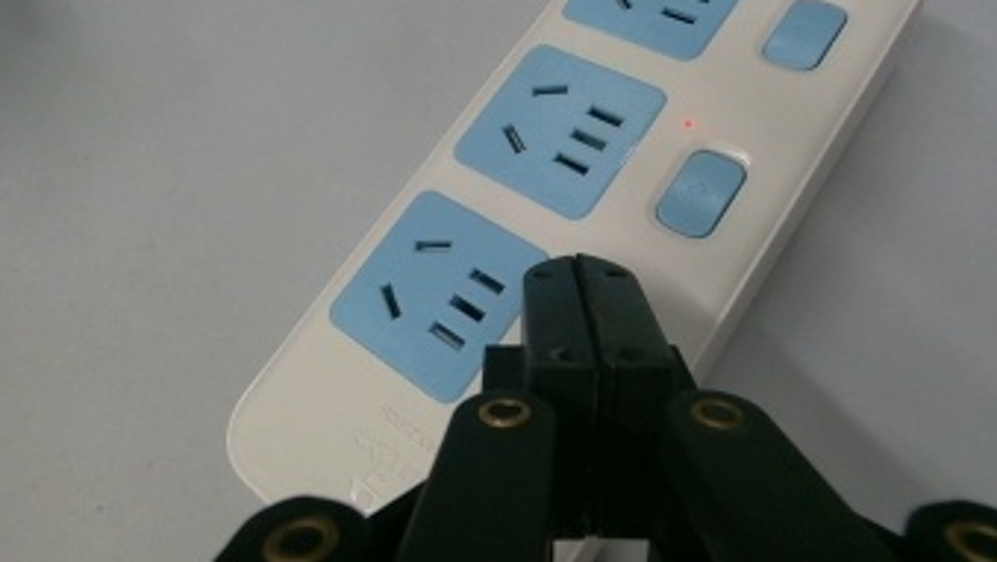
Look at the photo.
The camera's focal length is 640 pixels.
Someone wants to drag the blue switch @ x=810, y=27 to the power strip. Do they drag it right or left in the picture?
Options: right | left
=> left
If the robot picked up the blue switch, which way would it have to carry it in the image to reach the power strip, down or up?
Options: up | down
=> down
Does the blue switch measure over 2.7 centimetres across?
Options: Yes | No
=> No
